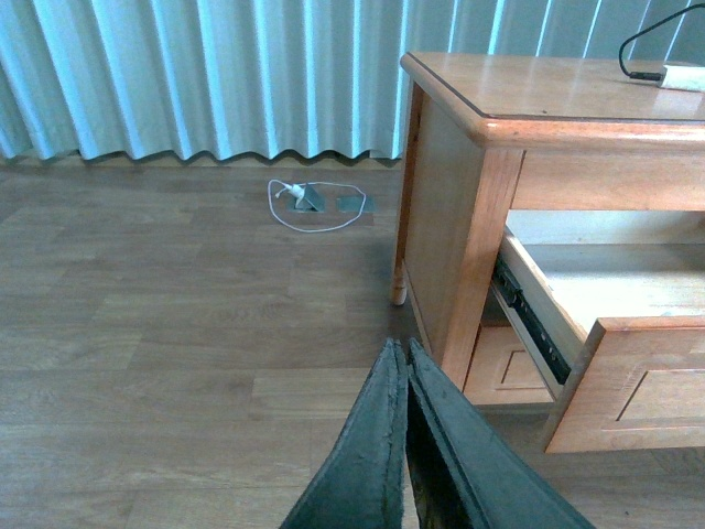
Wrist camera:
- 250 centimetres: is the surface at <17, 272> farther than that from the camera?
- no
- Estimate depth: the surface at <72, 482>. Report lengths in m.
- 0.62 metres
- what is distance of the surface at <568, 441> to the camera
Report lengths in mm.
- 363 millimetres
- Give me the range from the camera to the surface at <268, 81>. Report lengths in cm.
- 146 centimetres
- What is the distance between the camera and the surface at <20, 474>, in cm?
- 63 centimetres
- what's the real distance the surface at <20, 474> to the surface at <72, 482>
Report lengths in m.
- 0.08 metres
